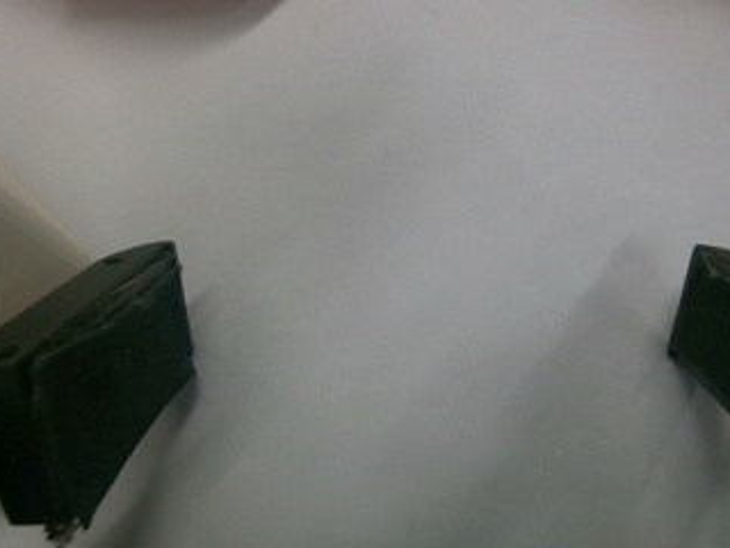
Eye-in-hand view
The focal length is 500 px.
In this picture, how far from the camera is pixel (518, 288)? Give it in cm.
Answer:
10 cm
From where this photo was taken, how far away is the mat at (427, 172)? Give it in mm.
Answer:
112 mm
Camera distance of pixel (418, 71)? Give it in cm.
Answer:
12 cm
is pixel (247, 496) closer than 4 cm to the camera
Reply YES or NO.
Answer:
NO
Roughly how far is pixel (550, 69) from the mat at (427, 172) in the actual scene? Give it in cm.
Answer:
5 cm
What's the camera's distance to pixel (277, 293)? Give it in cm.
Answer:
10 cm
